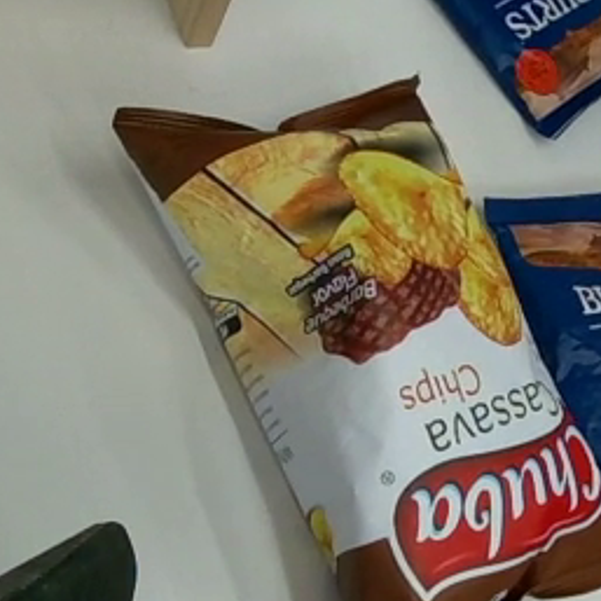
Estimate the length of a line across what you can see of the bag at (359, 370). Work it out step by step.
True size ≈ 13.1 cm
Edges: (258, 415), (517, 302)
Apparent size = sqrt((517 - 258)^2 + (415 - 302)^2) = 283 px
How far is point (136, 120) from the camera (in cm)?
38.2
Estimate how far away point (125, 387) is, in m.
0.403
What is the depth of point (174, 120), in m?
0.388
